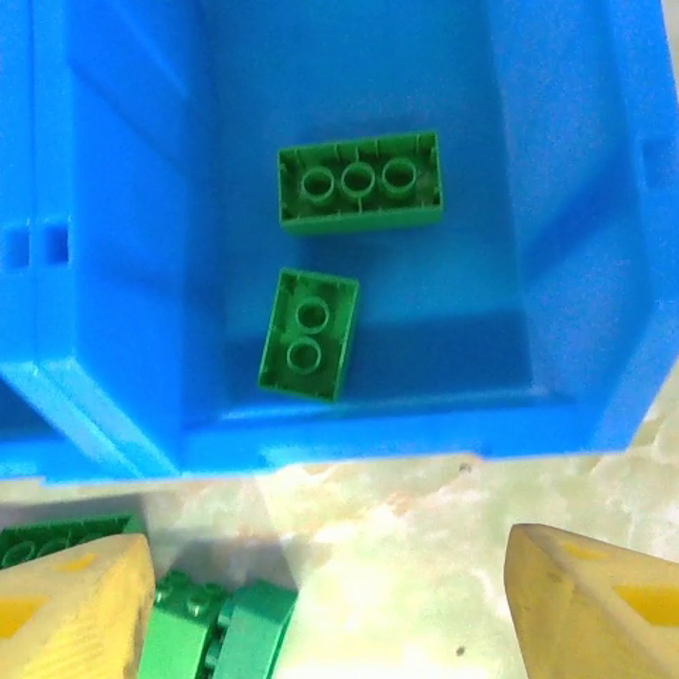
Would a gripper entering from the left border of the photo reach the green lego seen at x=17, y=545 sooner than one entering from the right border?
yes

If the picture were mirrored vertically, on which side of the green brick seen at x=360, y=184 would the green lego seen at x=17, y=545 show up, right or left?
left

